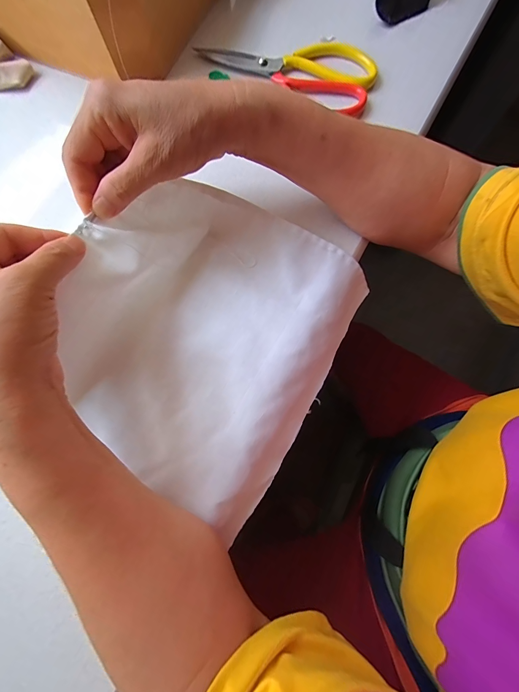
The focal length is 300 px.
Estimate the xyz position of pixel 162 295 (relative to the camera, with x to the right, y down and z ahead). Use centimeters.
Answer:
(-8.5, -4.5, 26.5)

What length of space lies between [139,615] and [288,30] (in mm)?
699

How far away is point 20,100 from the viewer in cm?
34.3

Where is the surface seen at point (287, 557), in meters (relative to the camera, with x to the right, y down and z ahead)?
(0.048, 0.358, 0.513)

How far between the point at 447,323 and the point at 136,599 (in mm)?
627

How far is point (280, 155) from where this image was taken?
0.23 metres

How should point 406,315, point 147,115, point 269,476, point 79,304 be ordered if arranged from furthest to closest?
point 406,315 → point 269,476 → point 79,304 → point 147,115

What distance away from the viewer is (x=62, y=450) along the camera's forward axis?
16.3 cm

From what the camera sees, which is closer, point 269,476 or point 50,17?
point 269,476

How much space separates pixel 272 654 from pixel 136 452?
0.518 feet

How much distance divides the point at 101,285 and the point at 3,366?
0.10m

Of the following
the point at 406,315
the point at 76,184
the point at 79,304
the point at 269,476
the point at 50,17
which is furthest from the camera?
the point at 406,315

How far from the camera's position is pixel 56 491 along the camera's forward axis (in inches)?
6.08

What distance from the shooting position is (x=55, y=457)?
15.9cm

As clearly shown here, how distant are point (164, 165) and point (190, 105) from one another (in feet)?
0.13

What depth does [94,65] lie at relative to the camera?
321 mm

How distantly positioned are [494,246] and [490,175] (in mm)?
60

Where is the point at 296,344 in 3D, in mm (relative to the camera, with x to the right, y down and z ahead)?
(32, -1, 259)

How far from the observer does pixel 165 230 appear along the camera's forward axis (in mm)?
255

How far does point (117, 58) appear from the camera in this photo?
0.31 metres

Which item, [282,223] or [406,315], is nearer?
[282,223]

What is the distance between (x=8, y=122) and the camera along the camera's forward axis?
0.35m

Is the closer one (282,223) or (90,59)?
(282,223)
